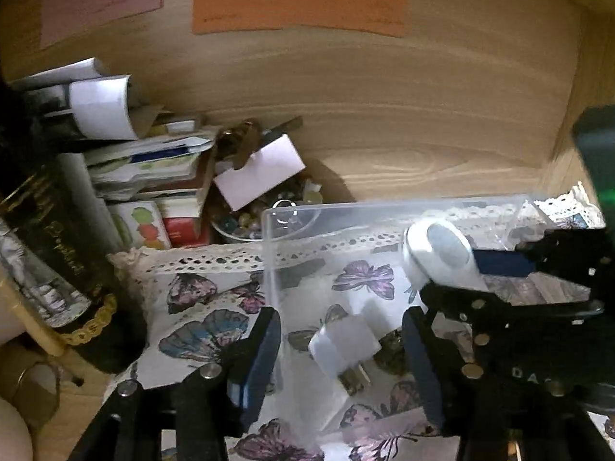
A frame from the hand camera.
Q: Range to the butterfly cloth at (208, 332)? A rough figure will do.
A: Around 20cm.
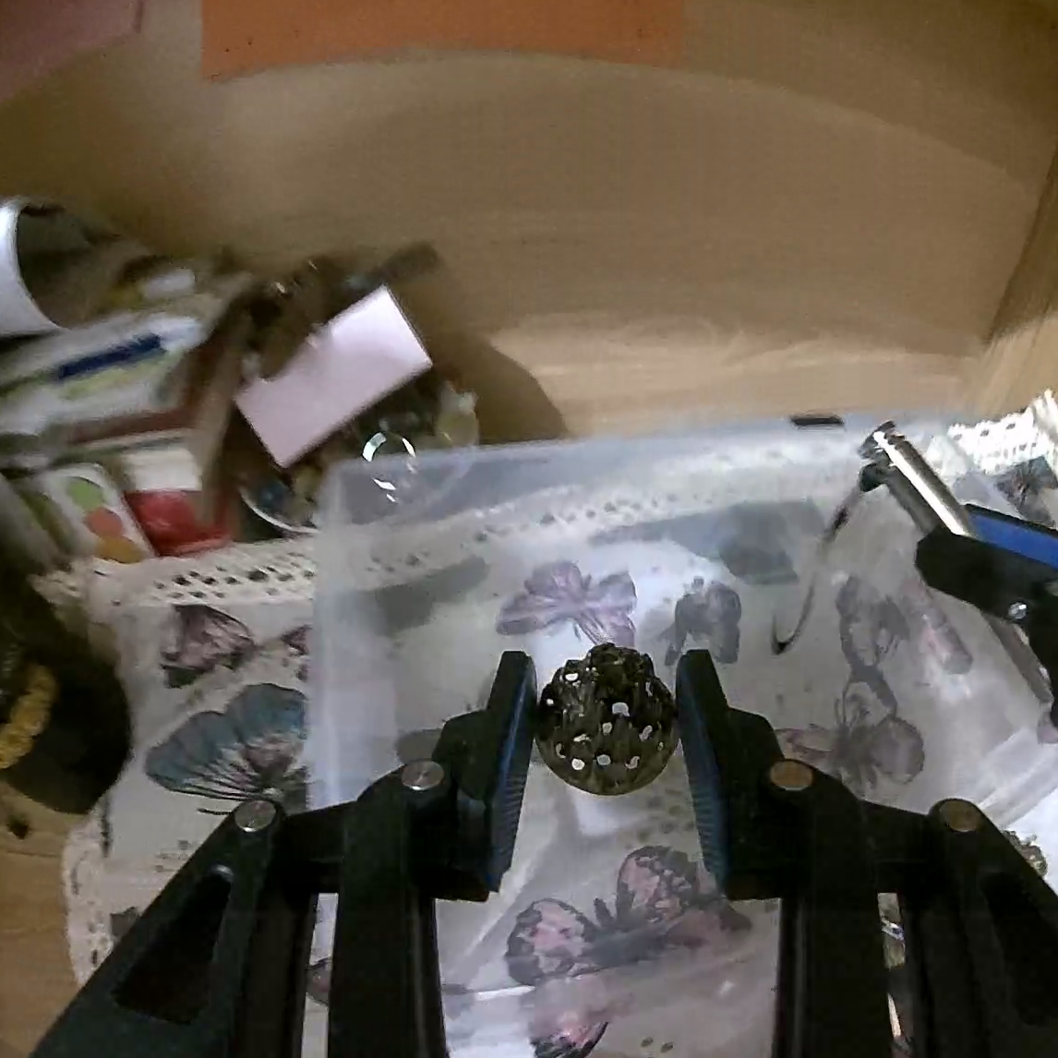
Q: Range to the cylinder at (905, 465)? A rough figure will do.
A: Around 16cm.
